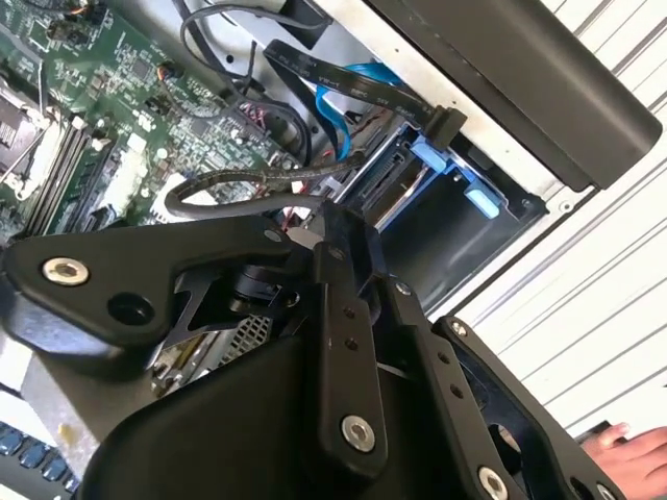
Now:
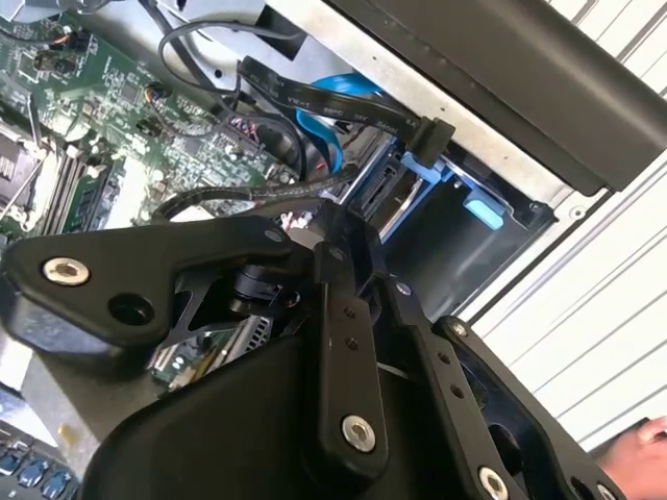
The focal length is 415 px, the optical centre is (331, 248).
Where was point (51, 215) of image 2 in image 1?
[49, 185]
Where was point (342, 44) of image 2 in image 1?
[368, 34]
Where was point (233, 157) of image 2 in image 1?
[239, 141]
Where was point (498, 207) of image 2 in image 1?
[495, 199]
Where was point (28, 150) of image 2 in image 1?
[31, 118]
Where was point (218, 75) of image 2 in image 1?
[230, 60]
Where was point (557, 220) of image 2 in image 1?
[547, 212]
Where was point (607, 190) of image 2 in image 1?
[593, 187]
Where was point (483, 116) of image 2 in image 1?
[489, 111]
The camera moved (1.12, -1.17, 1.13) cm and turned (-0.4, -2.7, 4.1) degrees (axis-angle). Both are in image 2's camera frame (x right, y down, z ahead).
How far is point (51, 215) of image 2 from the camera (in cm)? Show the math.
Same point in image 1: (49, 185)
Lens distortion: small
Corrected for the turn = (49, 185) rotated by (0.4, 2.7, -4.1) degrees = (73, 203)
Shift in x = 73 - 51 = 22 px
Pixels from centre = 73 - 331 = -258 px
Depth = (focal length · move right - pixels from centre · move ahead) / shift = (415 · 1.12 - (-258) · 1.13) / 22 = (464.8 - (-291.54)) / 22 = 756.34 / 22 = 34.4 cm
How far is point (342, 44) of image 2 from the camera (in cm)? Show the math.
Same point in image 1: (368, 34)
Lens distortion: small
Corrected for the turn = (368, 34) rotated by (0.4, 2.7, -4.1) degrees = (372, 27)
Shift in x = 372 - 342 = 30 px
Pixels from centre = 372 - 331 = 41 px
Depth = (focal length · move right - pixels from centre · move ahead) / shift = (415 · 1.12 - 41 · 1.13) / 30 = (464.8 - 46.33) / 30 = 418.47 / 30 = 13.9 cm
